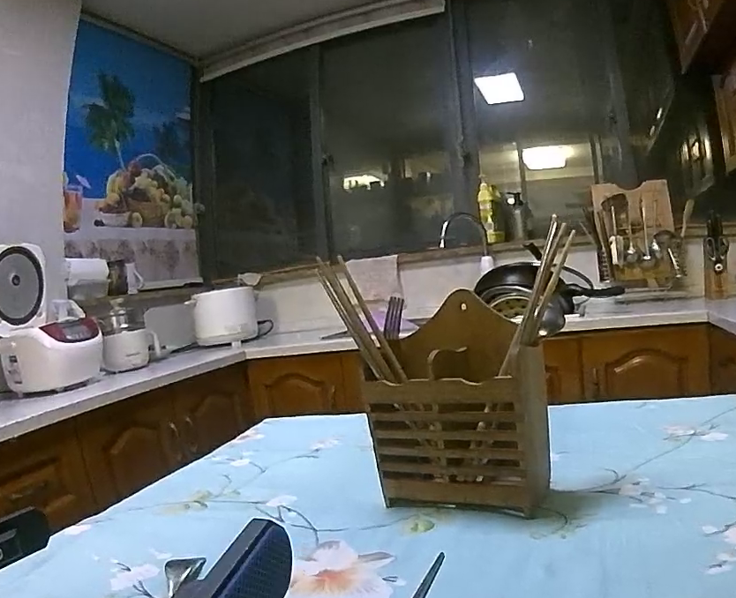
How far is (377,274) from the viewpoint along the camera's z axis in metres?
2.019

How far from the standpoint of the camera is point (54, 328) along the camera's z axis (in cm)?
126.0

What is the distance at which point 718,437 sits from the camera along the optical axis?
43.9cm

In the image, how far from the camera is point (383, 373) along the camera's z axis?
0.455 metres

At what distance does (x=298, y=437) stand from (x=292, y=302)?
151.6 centimetres

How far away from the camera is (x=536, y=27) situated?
6.365 feet

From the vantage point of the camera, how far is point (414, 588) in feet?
0.993

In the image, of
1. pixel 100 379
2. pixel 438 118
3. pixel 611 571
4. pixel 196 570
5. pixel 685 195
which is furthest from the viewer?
pixel 438 118

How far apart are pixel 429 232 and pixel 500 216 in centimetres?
32.0

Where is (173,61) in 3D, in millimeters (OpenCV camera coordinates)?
(-998, -1140, 2338)

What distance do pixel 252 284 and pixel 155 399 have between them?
0.999 metres

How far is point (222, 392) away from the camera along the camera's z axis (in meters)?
1.580

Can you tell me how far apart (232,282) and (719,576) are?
2.299 m

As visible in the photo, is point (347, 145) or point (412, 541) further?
point (347, 145)

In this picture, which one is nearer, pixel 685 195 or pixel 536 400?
pixel 536 400

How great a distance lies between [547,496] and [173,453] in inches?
46.15

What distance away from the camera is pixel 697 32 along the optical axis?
1.390 m

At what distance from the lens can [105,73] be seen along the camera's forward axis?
194.8 cm

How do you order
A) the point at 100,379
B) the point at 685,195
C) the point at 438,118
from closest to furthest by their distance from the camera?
the point at 100,379
the point at 685,195
the point at 438,118

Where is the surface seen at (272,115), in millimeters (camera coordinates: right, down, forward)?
(-468, -827, 2362)

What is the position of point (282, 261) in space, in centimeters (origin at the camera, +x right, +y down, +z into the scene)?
(-37.2, -16.4, 233.0)

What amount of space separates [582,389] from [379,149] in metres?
1.335
